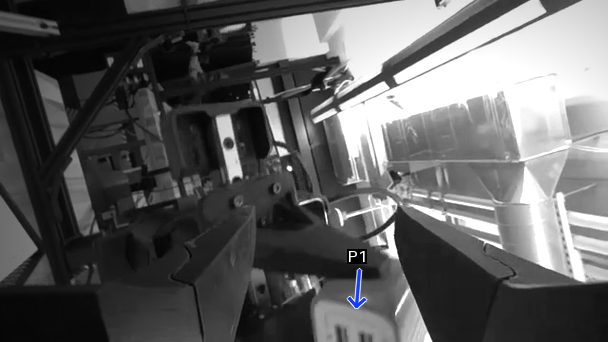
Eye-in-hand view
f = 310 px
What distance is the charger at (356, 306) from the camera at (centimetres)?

9.4 centimeters

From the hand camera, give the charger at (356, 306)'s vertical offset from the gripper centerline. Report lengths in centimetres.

down 1.7 centimeters

